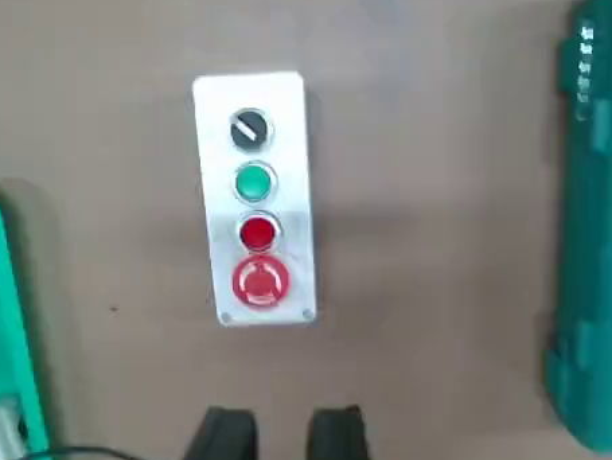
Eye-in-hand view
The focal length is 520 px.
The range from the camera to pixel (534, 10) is 0.390 meters.
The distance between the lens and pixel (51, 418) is 0.465 meters.
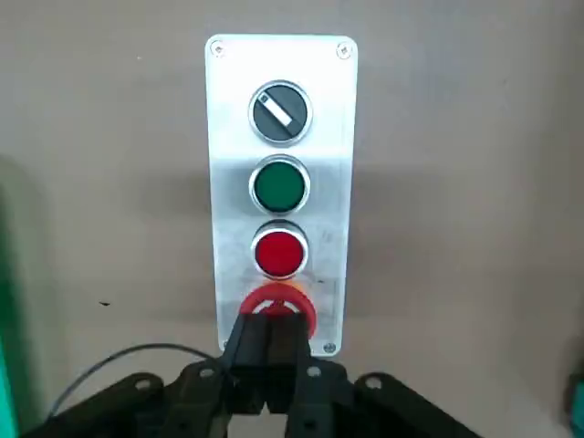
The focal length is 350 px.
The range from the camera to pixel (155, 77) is 0.227 meters.
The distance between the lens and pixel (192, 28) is 0.220 meters.
